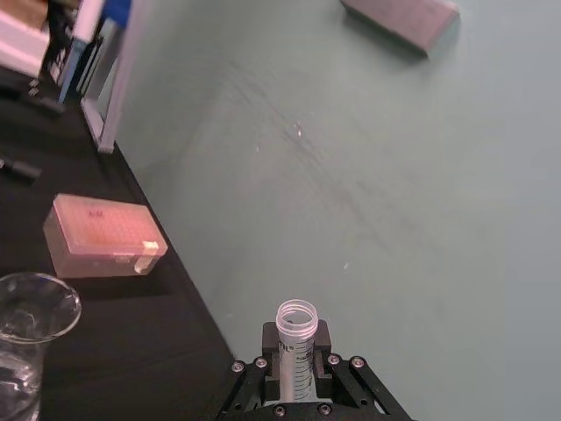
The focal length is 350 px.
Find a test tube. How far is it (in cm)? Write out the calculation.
Pixel: (296, 315)
Opposite edges: (279, 350), (312, 350)
Size in the image = 312 - 279 = 33 px
True size ~ 1.4 cm
Distance from the camera = focal length * true size / size in the image = 350 * 1.4 / 33 = 14.8 cm
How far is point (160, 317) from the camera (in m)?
0.427
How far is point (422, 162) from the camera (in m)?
0.667
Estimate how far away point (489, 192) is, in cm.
59.6
